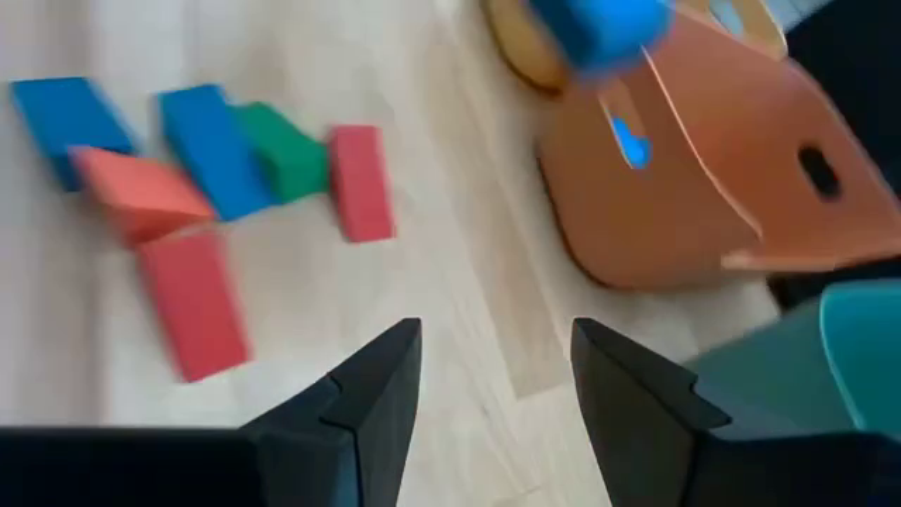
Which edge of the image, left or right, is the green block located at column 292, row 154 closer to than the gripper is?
Left
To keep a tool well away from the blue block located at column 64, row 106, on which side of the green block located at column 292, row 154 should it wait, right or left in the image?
Right
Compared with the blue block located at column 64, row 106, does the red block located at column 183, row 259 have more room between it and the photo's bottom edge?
No
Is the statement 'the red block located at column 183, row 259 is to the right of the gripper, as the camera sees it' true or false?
False
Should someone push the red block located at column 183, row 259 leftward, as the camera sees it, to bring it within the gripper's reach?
No
